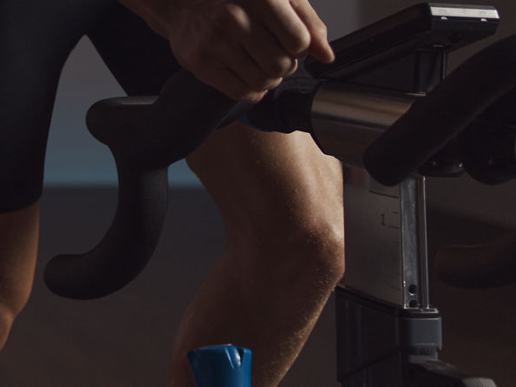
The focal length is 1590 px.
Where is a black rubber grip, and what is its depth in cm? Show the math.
Location: (140, 178)
Edge pixels: (79, 299), (191, 74)
Size in pixels = √((191 - 79)² + (299 - 74)²) = 251 px
Real size ≈ 22.3 cm
Depth = focal length × real size / size in pixels = 1590 × 22.3 / 251 = 141.3 cm
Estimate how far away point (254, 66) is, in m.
1.339
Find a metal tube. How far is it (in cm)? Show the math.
Location: (354, 117)
Edge pixels: (313, 133), (418, 95)
Size in pixels = √((418 - 313)² + (133 - 95)²) = 112 px
Real size ≈ 10.3 cm
Depth = focal length × real size / size in pixels = 1590 × 10.3 / 112 = 146.2 cm
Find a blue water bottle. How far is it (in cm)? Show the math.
Location: (221, 366)
Edge pixels: (189, 365), (251, 368)
Size in pixels = √((251 - 189)² + (368 - 365)²) = 62 px
Real size ≈ 5.3 cm
Depth = focal length × real size / size in pixels = 1590 × 5.3 / 62 = 135.9 cm
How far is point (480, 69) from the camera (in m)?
1.266
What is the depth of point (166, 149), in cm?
136.6
